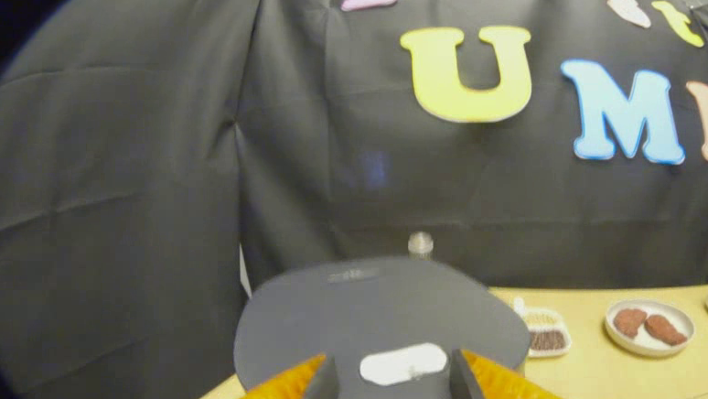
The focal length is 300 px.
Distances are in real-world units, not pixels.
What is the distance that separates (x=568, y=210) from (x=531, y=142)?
0.219 m

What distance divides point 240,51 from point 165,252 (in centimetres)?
79.0

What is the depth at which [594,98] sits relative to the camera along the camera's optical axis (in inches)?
21.04

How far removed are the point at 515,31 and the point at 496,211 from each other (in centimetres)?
59.4

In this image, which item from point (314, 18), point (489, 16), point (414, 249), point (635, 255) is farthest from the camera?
point (314, 18)

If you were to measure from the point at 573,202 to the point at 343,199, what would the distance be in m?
0.609

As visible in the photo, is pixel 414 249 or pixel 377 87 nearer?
pixel 414 249

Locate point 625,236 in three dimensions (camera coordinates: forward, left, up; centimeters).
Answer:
(51.4, -70.5, -8.9)

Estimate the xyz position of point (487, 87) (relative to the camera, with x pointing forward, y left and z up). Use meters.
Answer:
(0.650, -0.329, 0.340)

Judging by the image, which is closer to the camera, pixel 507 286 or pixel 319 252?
pixel 507 286

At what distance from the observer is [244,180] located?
0.889m

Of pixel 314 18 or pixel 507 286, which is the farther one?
pixel 314 18

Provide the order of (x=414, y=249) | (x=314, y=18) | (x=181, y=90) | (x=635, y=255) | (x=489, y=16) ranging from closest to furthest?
(x=414, y=249) < (x=635, y=255) < (x=489, y=16) < (x=181, y=90) < (x=314, y=18)

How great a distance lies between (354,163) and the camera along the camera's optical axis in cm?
77.8

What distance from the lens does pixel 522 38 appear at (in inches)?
23.34

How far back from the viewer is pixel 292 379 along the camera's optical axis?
0.117 meters

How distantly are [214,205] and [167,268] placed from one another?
25.4 cm

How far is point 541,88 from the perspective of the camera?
23.39 inches

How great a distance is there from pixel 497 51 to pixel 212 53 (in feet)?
2.862

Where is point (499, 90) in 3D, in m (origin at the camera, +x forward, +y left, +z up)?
(0.626, -0.354, 0.326)

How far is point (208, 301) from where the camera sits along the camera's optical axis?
2.427 feet

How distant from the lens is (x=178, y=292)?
2.201ft

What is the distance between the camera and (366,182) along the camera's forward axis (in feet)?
2.526
